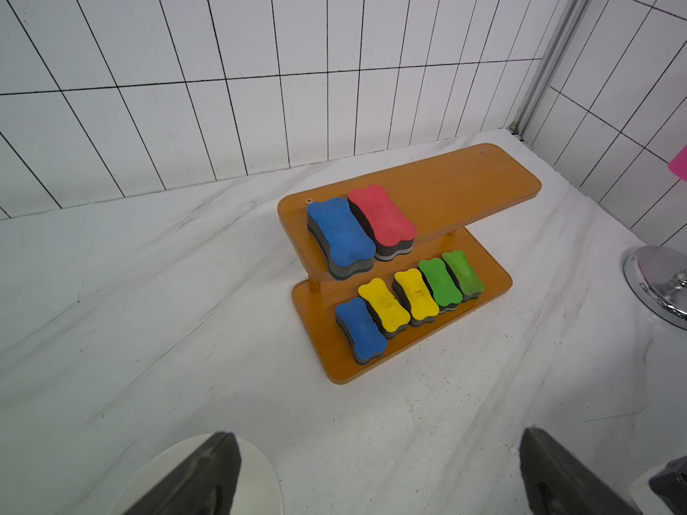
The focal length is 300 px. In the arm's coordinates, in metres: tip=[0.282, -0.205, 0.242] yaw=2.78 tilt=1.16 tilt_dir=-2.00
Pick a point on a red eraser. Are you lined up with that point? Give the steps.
Red eraser: pixel (383, 214)
Spot straight below the gripper: (333, 503)
Gap right in the image ~ 0.021 m
Gap up in the image ~ 0.176 m
Image right, in the arm's axes = (cos(yaw), sin(yaw)) = (cos(2.78), sin(2.78)) = (-0.935, 0.354)
Image up, in the arm's axes = (-sin(yaw), cos(yaw)) = (-0.354, -0.935)
Move = gap right * image right + gap up * image up = 0.021 * (-0.935, 0.354) + 0.176 * (-0.354, -0.935) = (-0.082, -0.157) m
Target = tip + move = (0.282, -0.205) + (-0.082, -0.157) = (0.200, -0.362) m
Length of the move = sqrt((-0.082)**2 + (-0.157)**2) = 0.177 m
Lined up (within 0.02 m)? 0.177 >= 0.02, so no
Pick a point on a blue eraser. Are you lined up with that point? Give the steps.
Blue eraser: pixel (341, 231)
Spot straight below the gripper: (333, 503)
Gap right in the image ~ -0.013 m, ignoring height (the point only appears right of the landing spot because of the viewpoint)
Gap up in the image ~ 0.154 m
Image right, in the arm's axes = (cos(yaw), sin(yaw)) = (cos(2.78), sin(2.78)) = (-0.935, 0.354)
Image up, in the arm's axes = (-sin(yaw), cos(yaw)) = (-0.354, -0.935)
Move = gap right * image right + gap up * image up = -0.013 * (-0.935, 0.354) + 0.154 * (-0.354, -0.935) = (-0.042, -0.149) m
Target = tip + move = (0.282, -0.205) + (-0.042, -0.149) = (0.240, -0.354) m
Length of the move = sqrt((-0.042)**2 + (-0.149)**2) = 0.155 m
Lined up (within 0.02 m)? 0.155 >= 0.02, so no
